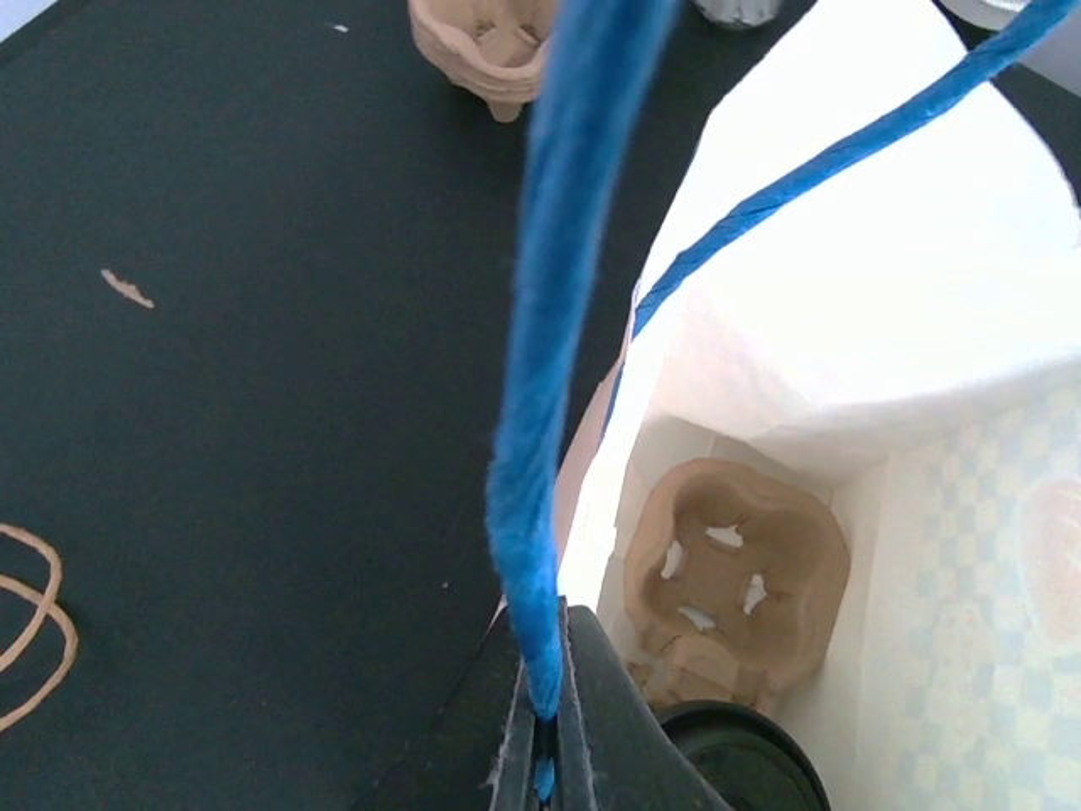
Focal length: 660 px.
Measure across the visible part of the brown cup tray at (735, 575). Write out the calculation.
Physical span ≈ 10.6 cm
Edge pixels: (626, 559), (833, 623)
Apparent span = √((833 - 626)² + (623 - 559)²) = 217 px
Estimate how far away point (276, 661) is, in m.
0.339
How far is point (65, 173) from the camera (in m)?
0.414
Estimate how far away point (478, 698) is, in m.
0.064
